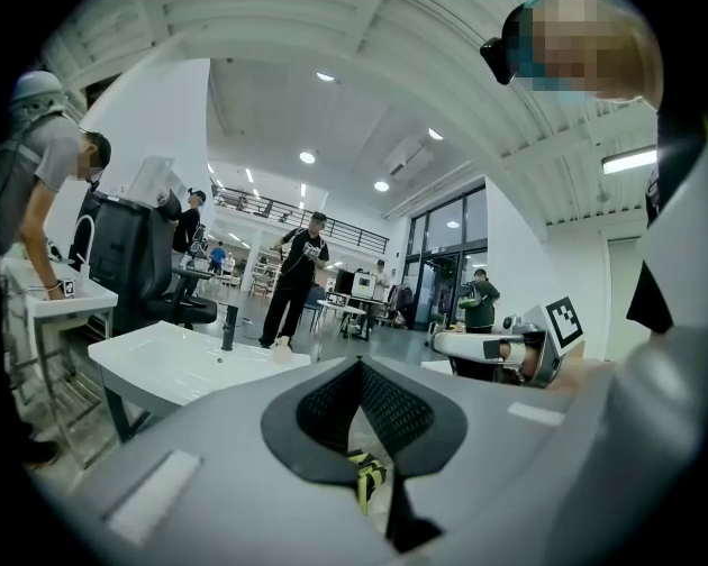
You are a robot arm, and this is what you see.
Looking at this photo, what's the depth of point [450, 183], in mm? about 4274 millimetres
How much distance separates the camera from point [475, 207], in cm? about 383.3 centimetres
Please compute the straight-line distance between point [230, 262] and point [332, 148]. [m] about 5.160 metres
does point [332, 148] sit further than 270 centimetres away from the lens yes
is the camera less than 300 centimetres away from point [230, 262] no
